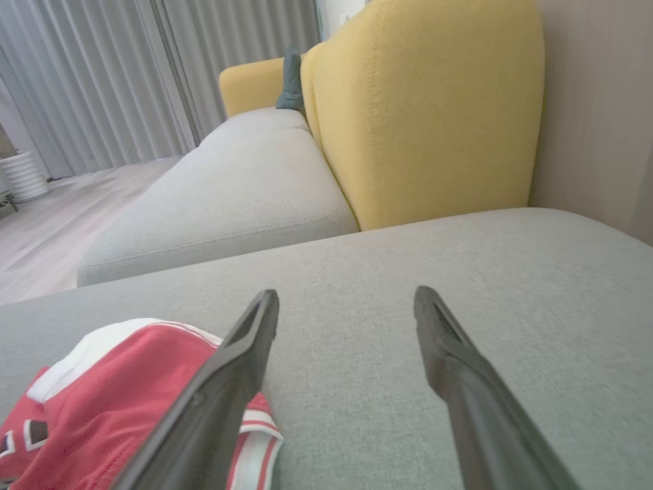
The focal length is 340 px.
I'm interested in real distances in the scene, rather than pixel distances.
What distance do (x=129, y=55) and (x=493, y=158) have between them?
380.4cm

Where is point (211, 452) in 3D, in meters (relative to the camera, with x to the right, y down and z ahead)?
(-0.022, 0.040, 0.062)

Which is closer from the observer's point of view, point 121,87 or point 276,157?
point 276,157

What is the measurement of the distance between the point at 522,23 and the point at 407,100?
0.193 meters

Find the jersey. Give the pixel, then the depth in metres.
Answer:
[110,388], 0.171 metres

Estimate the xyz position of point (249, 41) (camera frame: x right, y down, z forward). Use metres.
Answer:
(-0.733, -1.934, 3.350)

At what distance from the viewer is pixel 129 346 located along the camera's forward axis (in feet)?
0.655

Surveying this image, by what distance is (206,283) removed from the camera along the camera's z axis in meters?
0.402

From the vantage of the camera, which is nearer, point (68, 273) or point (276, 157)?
point (276, 157)

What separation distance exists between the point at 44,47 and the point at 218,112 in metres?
1.592

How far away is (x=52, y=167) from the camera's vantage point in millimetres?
3594

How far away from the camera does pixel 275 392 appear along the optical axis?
239 mm

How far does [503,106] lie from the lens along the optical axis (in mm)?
521

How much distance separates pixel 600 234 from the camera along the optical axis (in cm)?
37.4

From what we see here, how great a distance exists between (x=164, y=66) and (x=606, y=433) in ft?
13.129

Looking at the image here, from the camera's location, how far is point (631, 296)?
27.0cm

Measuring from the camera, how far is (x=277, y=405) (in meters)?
0.230

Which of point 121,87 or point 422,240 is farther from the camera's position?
point 121,87
